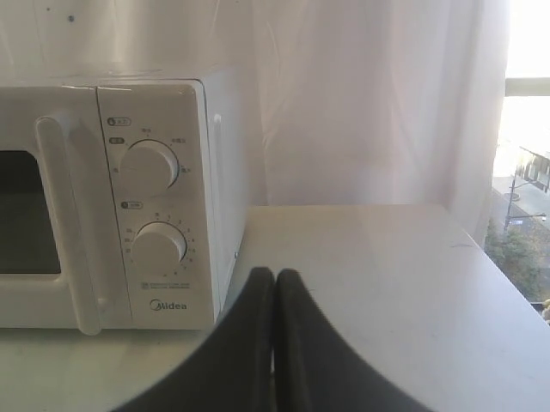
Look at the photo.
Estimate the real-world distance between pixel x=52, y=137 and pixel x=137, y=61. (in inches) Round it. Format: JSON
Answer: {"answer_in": 14}
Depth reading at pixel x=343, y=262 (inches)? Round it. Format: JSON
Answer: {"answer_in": 20}
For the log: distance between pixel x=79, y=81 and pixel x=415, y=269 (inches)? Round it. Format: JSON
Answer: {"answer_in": 15}
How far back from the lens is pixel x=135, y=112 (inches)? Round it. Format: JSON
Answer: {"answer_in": 12}
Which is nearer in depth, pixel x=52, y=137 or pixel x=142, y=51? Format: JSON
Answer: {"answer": "pixel x=52, y=137"}
